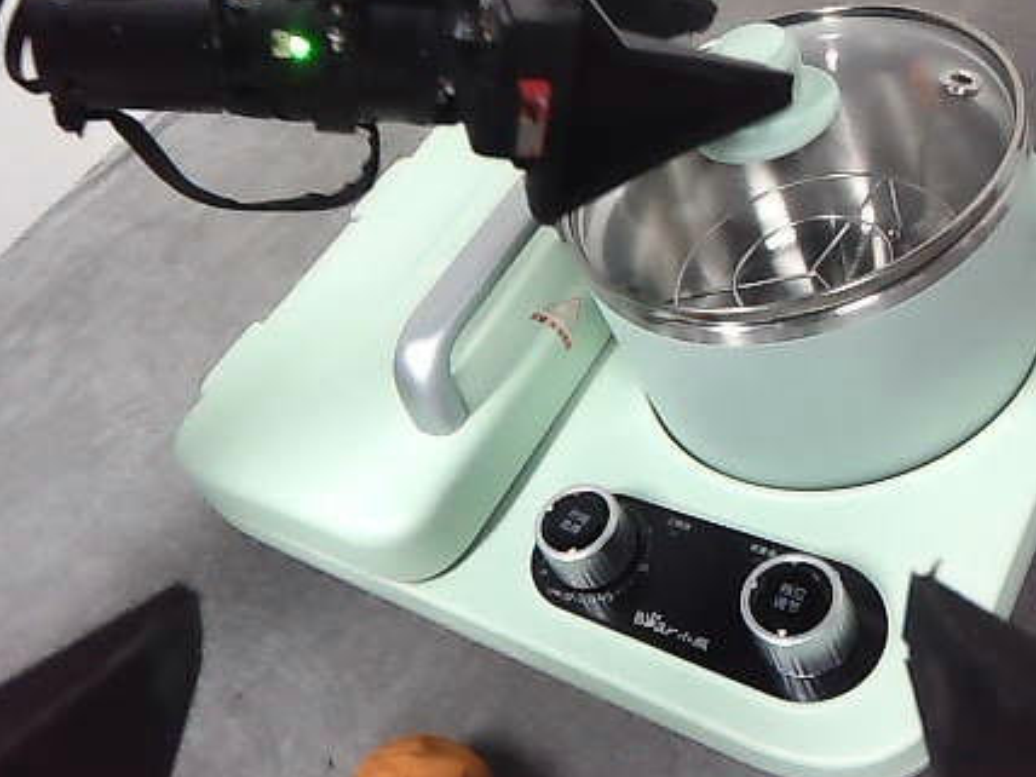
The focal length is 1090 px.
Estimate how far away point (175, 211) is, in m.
0.84
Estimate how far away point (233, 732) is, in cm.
48.5
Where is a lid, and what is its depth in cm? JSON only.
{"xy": [729, 272], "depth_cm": 39.2}
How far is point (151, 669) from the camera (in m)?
0.11
